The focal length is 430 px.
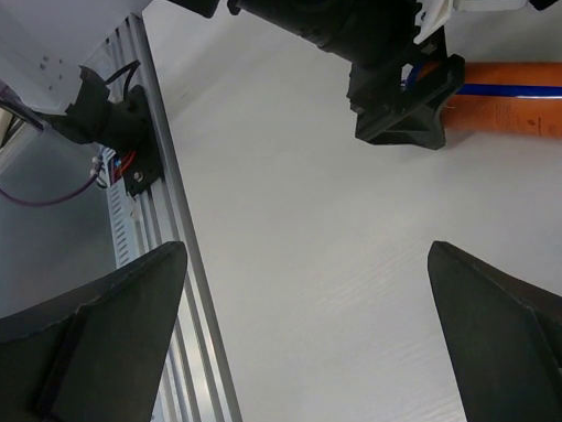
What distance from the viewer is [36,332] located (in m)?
0.079

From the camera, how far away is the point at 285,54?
534mm

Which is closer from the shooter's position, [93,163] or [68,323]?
[68,323]

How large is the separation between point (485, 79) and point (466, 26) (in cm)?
10.4

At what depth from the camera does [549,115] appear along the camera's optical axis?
0.295 metres

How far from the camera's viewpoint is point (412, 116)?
312 mm

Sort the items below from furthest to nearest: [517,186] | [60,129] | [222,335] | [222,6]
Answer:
[222,6], [60,129], [222,335], [517,186]

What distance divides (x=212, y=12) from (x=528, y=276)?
0.288 metres

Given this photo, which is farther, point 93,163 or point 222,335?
point 93,163

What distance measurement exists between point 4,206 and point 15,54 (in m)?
0.543

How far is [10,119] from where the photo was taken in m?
1.027

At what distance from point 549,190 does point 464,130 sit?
0.282ft

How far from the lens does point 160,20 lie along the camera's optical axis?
75.3 centimetres

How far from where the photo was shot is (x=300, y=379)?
1.296ft

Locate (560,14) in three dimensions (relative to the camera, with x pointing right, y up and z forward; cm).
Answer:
(23.9, 16.8, 34.4)

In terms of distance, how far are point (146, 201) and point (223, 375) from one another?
0.278 metres

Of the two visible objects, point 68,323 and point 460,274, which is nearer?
point 68,323

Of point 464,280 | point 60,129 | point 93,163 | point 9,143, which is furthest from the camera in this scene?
point 9,143

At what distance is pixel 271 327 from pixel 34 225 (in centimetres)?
57.0

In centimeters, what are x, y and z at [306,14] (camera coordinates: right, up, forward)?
(1.7, 12.5, 27.0)

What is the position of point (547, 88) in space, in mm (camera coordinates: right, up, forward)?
(191, 88, 292)

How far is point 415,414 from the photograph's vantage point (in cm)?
32.7

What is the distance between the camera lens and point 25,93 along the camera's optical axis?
50.5 cm
